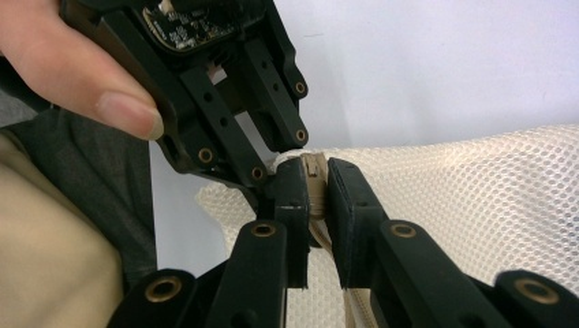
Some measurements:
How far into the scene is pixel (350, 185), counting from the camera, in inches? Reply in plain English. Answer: The depth of pixel (350, 185) is 3.3in.
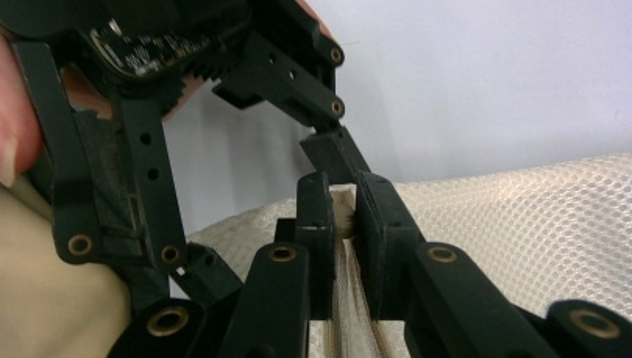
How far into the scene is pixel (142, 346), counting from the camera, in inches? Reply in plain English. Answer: The depth of pixel (142, 346) is 2.0in.
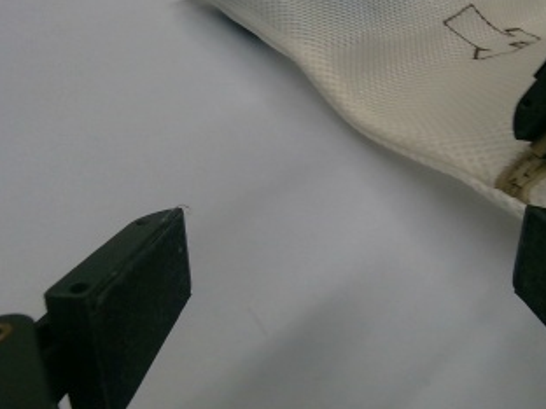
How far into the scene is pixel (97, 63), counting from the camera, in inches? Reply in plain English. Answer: The depth of pixel (97, 63) is 10.7in.
